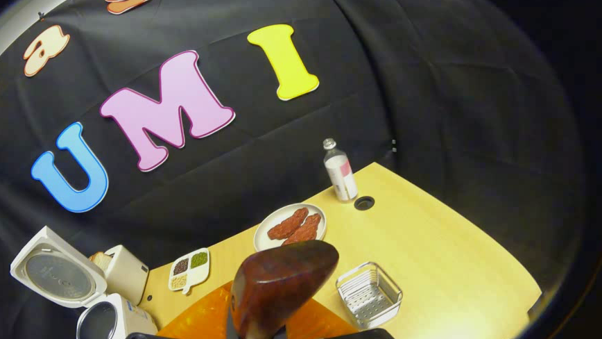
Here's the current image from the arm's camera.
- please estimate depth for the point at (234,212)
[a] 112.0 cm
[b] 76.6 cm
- b
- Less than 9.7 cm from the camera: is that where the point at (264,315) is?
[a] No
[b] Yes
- b
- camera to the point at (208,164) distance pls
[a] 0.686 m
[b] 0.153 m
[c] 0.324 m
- a
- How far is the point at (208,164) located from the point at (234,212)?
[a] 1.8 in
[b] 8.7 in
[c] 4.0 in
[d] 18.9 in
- b
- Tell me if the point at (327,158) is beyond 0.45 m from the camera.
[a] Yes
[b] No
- a
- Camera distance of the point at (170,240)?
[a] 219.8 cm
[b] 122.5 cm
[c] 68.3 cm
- c
